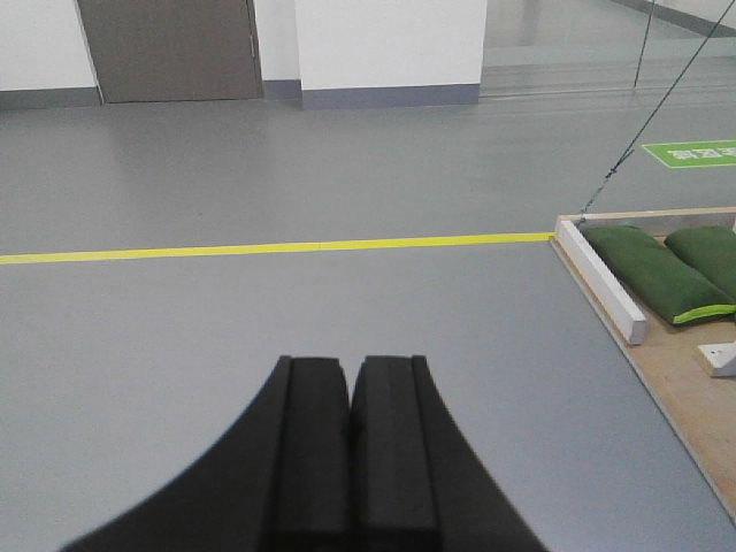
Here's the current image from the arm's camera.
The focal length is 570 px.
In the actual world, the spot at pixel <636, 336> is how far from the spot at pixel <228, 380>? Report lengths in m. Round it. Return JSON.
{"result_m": 1.0}
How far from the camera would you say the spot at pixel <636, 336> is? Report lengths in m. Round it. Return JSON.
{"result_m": 1.4}
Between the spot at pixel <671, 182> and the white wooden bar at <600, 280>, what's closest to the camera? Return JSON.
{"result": "white wooden bar at <600, 280>"}
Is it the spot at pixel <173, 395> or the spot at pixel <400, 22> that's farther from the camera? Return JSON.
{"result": "spot at pixel <400, 22>"}
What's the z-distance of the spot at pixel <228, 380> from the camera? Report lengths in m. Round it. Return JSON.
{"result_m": 1.4}
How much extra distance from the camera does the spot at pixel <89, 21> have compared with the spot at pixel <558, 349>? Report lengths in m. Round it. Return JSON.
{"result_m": 1.7}
